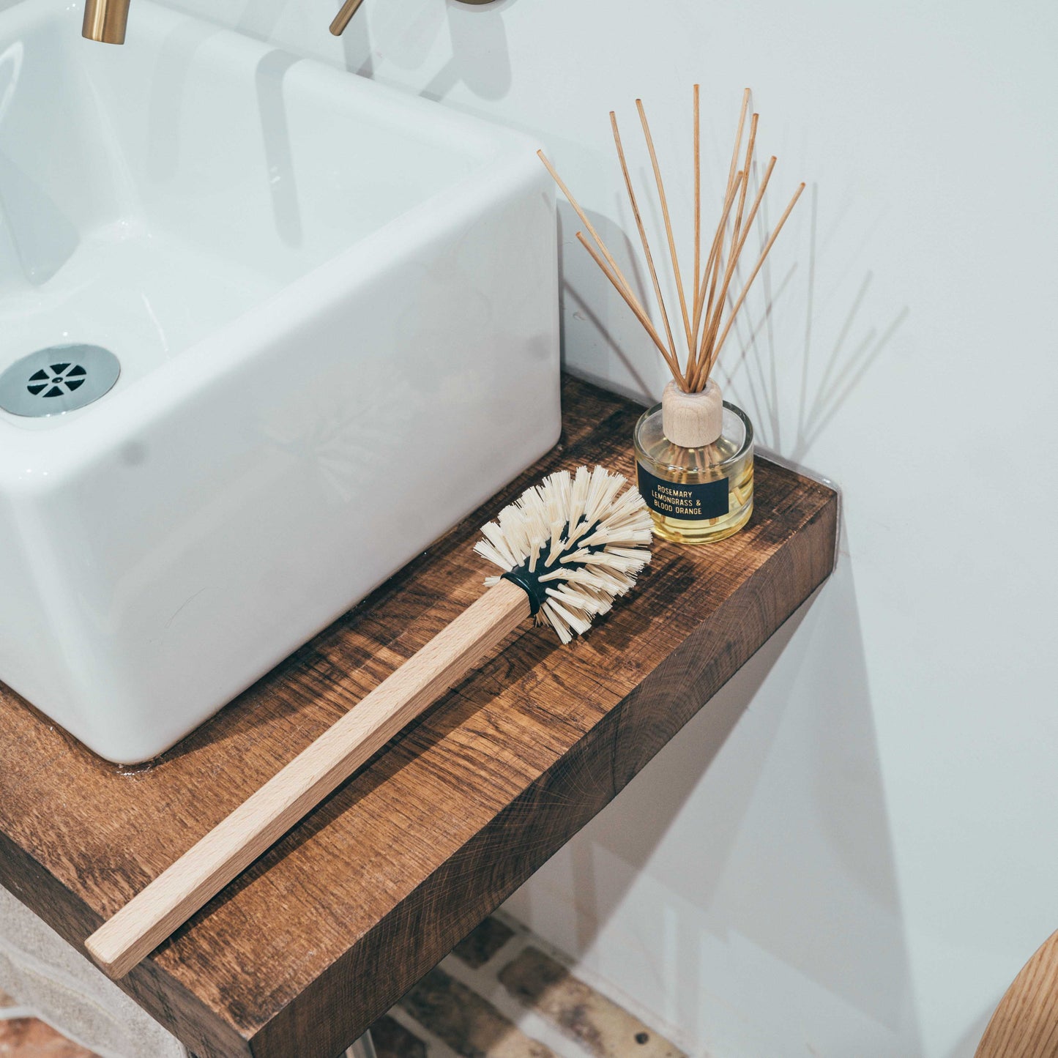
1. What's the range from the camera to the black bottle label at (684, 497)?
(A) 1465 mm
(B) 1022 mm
B
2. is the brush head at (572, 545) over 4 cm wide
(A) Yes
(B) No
A
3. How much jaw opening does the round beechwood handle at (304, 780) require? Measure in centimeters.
2.4 cm
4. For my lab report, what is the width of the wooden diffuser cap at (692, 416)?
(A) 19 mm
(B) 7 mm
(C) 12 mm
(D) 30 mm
D
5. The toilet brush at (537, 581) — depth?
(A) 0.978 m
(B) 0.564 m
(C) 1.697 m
A
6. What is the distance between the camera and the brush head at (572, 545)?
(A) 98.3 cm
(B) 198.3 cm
A
